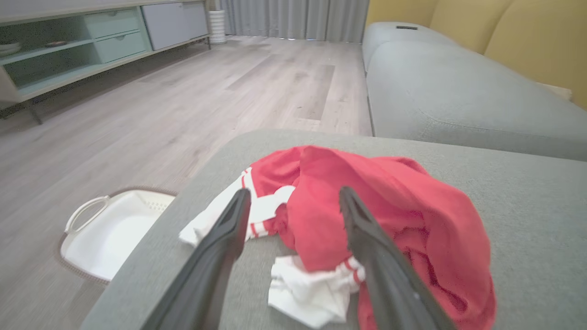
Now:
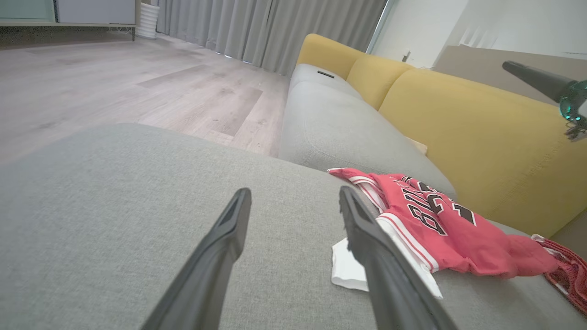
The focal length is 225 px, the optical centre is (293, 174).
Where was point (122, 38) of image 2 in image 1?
[201, 49]
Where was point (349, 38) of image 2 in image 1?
out of view
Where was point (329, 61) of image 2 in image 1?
[405, 11]
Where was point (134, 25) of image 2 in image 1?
[208, 34]
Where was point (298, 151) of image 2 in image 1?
[410, 125]
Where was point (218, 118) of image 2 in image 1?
[301, 105]
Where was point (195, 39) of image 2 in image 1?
[258, 31]
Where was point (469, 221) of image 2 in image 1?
out of view
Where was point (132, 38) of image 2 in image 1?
[208, 47]
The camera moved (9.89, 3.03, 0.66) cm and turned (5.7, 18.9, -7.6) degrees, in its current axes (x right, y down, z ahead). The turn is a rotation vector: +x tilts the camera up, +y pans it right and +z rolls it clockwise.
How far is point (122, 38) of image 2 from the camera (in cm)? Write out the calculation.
Match in image 1: (201, 49)
Lens distortion: too large to triangulate
Depth by eye ≈ 227.7 cm
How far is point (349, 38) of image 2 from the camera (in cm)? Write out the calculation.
Match in image 1: out of view, so can't triangulate
Depth by eye ≈ 325.4 cm
